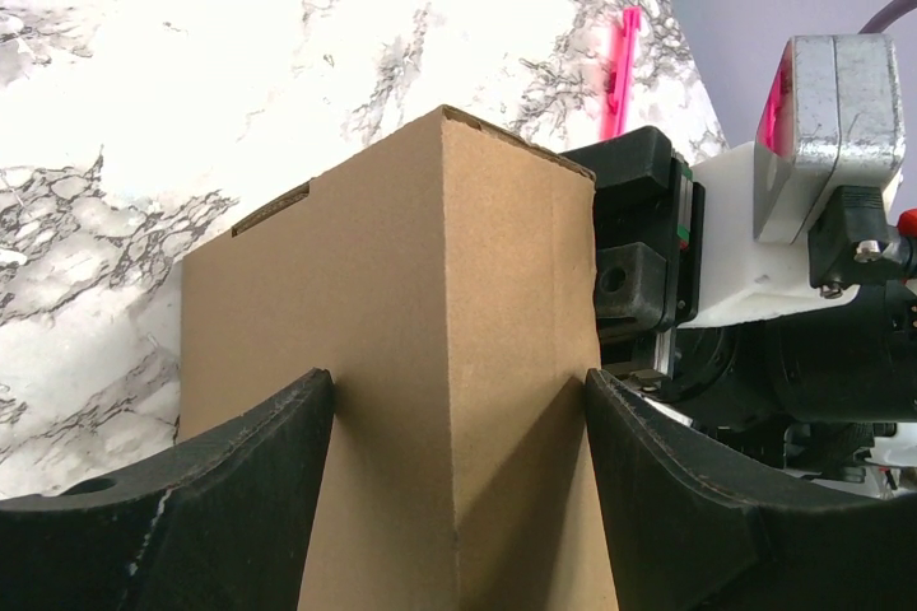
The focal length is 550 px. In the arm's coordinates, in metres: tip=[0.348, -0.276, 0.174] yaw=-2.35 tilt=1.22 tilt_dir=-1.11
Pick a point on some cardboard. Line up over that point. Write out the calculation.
Cardboard: pixel (400, 279)
Where the gripper would land: (459, 381)
Error right in the picture ~ -0.027 m
Error up in the picture ~ 0.021 m
Picture right, in the arm's axes = (cos(yaw), sin(yaw)) = (cos(-2.35), sin(-2.35)) = (-0.703, -0.711)
Picture up, in the arm's axes = (-sin(yaw), cos(yaw)) = (0.711, -0.703)
Move = error right * picture right + error up * picture up = -0.027 * (-0.703, -0.711) + 0.021 * (0.711, -0.703) = (0.034, 0.004) m
New position = tip + move = (0.348, -0.276) + (0.034, 0.004) = (0.382, -0.272) m
Length of the move = sqrt(0.034**2 + 0.004**2) = 0.034 m
Lined up before the move (within 0.02 m)? 0.034 >= 0.02, so no
